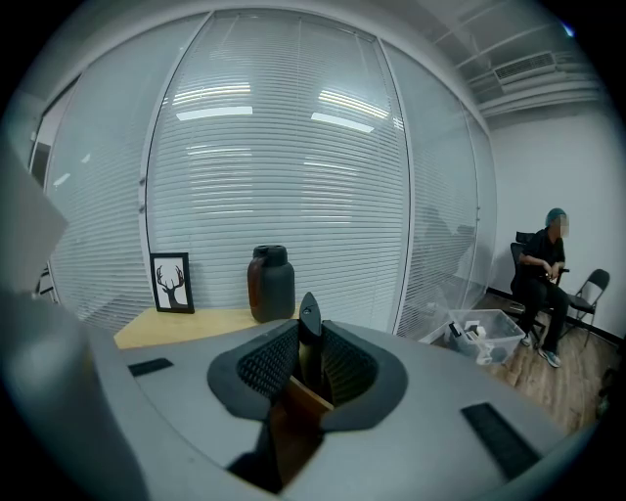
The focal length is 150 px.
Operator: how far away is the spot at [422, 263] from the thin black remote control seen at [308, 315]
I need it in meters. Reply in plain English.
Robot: Taking depth into account, the thin black remote control seen at [308, 315] and the spot at [422, 263] are 0.892 meters apart.
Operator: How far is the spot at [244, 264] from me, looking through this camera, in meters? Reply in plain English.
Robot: The distance from the camera to the spot at [244, 264] is 0.482 meters.
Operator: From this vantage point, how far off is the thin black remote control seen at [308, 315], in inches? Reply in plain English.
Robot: In camera coordinates, the thin black remote control seen at [308, 315] has a depth of 4.0 inches.
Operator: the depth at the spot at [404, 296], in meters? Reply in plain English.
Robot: From where the picture was taken, the spot at [404, 296] is about 0.700 meters away.
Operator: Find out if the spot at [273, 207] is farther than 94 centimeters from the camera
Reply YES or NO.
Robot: NO
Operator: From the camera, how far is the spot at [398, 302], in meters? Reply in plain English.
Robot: The spot at [398, 302] has a depth from the camera of 0.716 meters.
